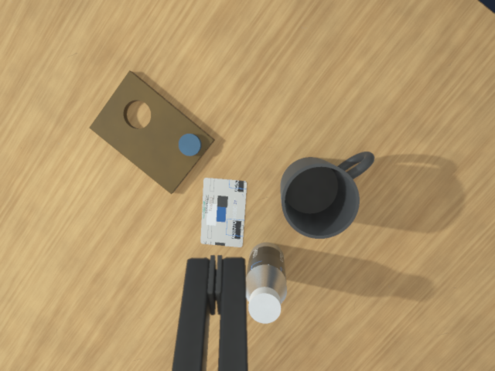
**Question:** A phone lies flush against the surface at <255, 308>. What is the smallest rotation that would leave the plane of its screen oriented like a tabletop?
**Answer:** Roughly 0°

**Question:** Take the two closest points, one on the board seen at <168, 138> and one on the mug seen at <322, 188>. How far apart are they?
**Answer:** Roughly 0.093 m

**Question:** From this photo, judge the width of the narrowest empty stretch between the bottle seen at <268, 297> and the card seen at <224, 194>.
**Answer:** Roughly 0.013 m

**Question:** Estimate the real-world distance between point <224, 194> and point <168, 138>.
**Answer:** Roughly 0.096 m

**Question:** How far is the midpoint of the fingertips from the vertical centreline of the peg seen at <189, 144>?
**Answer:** Roughly 0.084 m

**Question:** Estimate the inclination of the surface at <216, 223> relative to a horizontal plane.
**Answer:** Roughly 0°

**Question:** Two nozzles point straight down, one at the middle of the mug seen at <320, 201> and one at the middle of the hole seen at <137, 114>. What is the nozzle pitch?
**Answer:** Roughly 0.225 m

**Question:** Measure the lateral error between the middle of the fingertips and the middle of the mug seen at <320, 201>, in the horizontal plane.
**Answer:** Roughly 0.070 m

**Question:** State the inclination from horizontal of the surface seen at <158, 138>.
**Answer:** Roughly 0°

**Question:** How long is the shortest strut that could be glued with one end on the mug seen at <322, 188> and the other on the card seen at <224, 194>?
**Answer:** Roughly 0.041 m

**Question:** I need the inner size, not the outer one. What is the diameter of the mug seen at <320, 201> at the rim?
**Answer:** Roughly 0.068 m

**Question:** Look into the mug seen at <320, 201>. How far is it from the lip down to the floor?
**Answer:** Roughly 0.086 m

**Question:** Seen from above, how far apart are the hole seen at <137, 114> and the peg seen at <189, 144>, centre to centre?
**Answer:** Roughly 0.073 m

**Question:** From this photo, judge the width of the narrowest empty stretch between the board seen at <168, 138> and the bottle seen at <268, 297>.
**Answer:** Roughly 0.123 m

